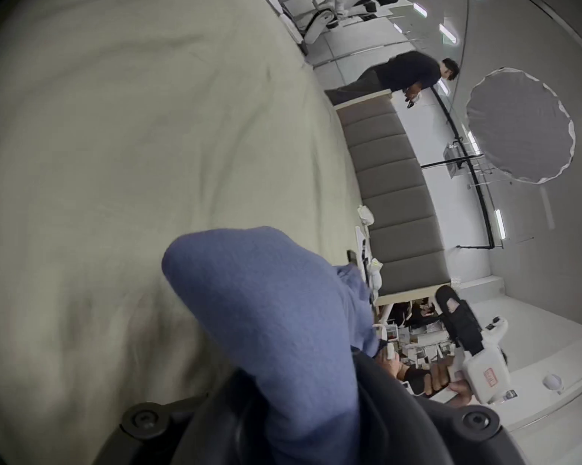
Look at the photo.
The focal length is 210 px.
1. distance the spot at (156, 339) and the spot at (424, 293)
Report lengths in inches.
about 39.6 in
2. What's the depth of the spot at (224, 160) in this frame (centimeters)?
about 17.0 cm
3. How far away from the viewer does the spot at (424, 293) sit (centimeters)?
about 80.0 cm
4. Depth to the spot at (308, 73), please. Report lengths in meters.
about 0.692 m
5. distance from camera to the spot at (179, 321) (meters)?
about 0.099 m
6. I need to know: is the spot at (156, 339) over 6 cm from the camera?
yes
